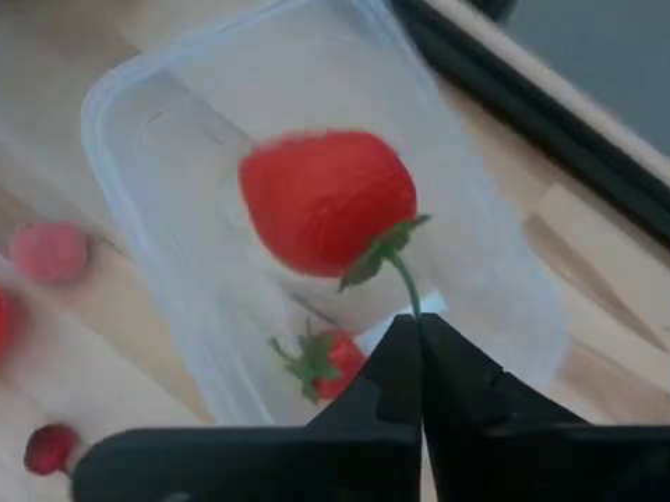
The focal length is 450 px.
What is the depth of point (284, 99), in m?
0.252
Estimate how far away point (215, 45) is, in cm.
25.5
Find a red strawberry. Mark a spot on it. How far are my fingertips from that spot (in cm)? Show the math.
Where the fingertips would meet: pixel (415, 330), depth ~ 10.9 cm
Red strawberry: pixel (53, 441), depth ~ 21.3 cm
Ahead = object depth - fingertip depth = 21.3 - 10.9 = 10.4 cm
Right of the fingertips ~ -16.2 cm
Down from the fingertips ~ 7.1 cm
Straight-line distance = sqrt(ahead**2 + right**2 + down**2) = sqrt(10.4**2 + (-16.2)**2 + 7.1**2) = 20.5 cm
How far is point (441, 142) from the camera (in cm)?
25.4
